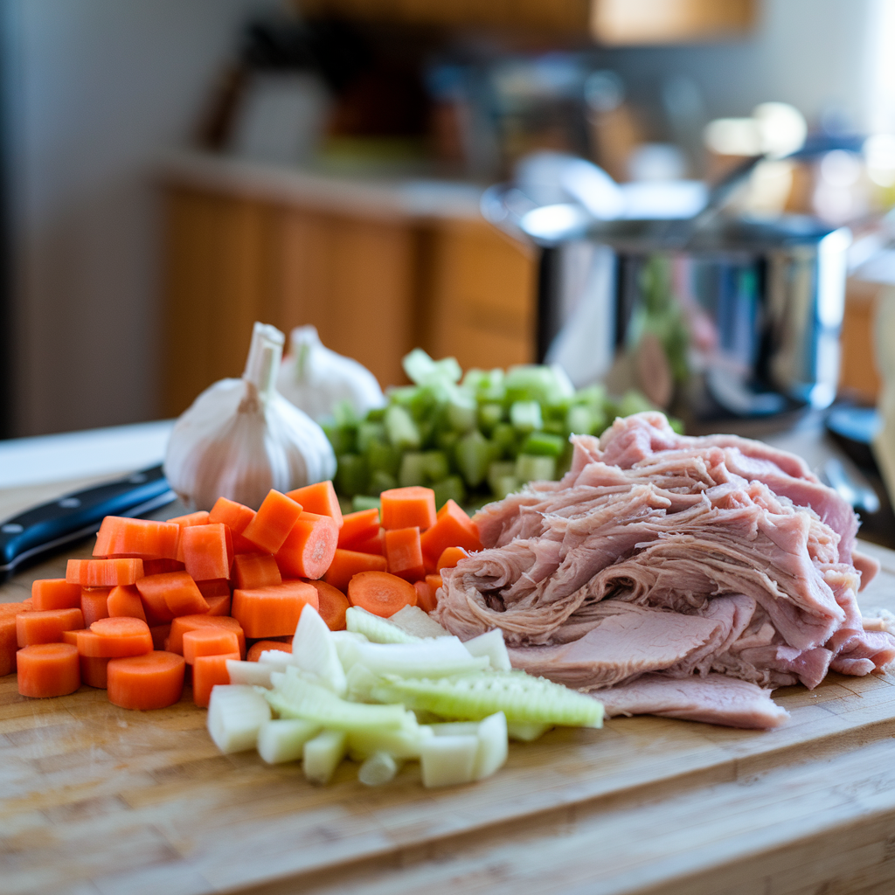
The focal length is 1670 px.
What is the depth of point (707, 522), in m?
0.533
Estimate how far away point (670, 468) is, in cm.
55.4
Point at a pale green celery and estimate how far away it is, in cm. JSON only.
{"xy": [494, 698], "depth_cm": 49.0}
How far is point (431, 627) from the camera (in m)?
0.538
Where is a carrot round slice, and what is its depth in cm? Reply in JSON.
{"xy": [146, 680], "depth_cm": 50.4}
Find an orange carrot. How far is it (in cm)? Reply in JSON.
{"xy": [272, 607], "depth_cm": 53.0}
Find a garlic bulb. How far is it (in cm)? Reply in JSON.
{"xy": [247, 436], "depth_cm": 61.7}
